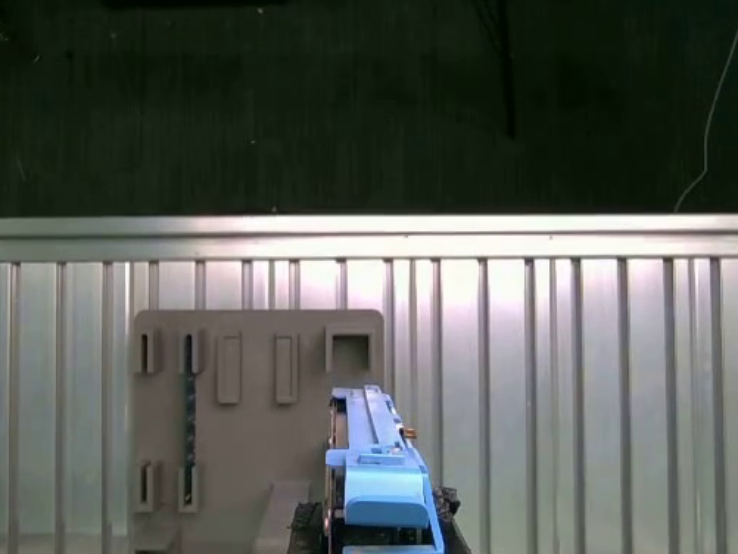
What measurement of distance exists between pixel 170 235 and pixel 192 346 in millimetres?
101

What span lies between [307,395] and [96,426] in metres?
0.179

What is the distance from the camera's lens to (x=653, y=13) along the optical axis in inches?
54.87

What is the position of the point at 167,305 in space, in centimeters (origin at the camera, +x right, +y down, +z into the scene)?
(-17.0, 2.4, 48.2)

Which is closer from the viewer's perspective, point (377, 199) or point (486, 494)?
point (486, 494)

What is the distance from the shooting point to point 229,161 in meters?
1.299

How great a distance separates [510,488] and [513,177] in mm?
959

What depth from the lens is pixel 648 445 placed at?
50.0 cm

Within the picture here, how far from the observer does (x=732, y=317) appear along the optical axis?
1.674 ft

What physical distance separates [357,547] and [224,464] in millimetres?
379

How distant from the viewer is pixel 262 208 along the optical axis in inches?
51.02

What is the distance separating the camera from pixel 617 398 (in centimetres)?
50.0

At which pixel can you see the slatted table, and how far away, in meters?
(601,367), 0.501 meters

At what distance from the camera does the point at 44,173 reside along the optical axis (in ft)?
4.189

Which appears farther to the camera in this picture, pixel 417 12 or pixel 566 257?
pixel 417 12

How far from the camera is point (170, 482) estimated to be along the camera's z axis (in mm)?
465

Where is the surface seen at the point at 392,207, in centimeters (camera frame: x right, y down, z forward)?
(5.1, -15.6, 131.5)

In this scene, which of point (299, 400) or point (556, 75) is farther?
point (556, 75)

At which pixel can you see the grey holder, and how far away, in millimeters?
(257, 367), 474 millimeters
